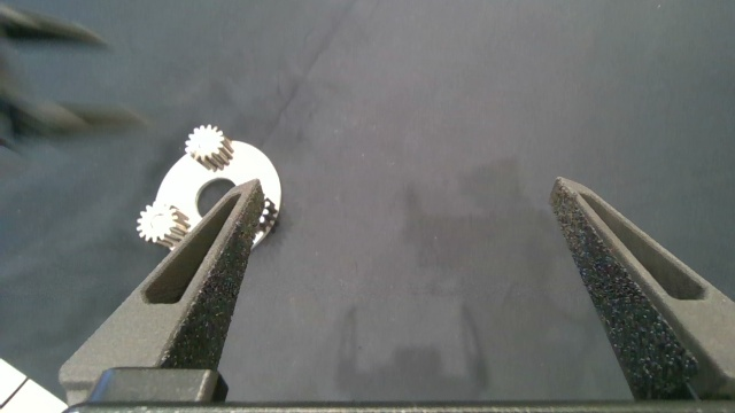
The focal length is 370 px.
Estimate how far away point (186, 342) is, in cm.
7.4
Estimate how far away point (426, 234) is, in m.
0.37
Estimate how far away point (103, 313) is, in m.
0.38
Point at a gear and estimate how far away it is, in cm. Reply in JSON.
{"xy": [208, 143], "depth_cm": 38.8}
